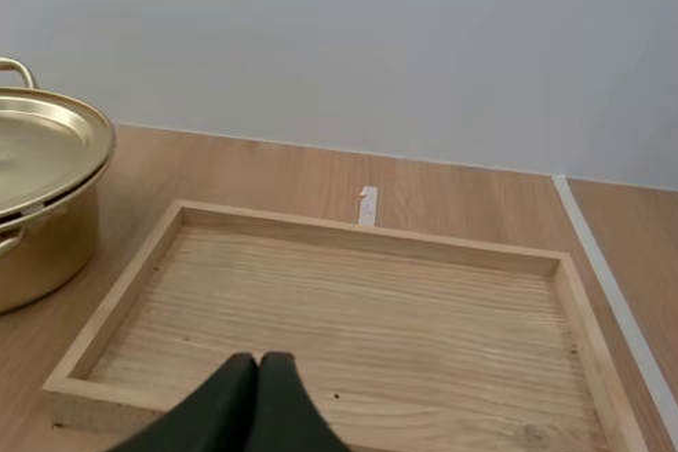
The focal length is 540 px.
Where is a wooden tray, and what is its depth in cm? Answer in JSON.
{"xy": [454, 358], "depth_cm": 27.9}
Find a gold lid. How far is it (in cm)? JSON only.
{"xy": [47, 141], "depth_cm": 31.4}
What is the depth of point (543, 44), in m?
0.409
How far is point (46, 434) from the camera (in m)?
0.237
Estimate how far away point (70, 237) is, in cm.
29.9
